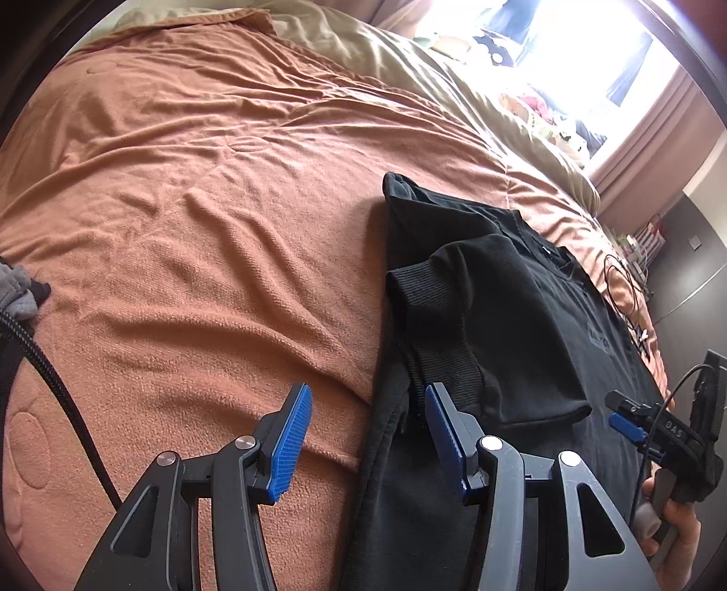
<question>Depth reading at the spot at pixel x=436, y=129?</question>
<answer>17.3 inches</answer>
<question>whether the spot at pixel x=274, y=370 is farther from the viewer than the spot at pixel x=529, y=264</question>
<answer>no</answer>
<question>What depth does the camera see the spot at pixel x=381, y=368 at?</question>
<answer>7.0 inches</answer>
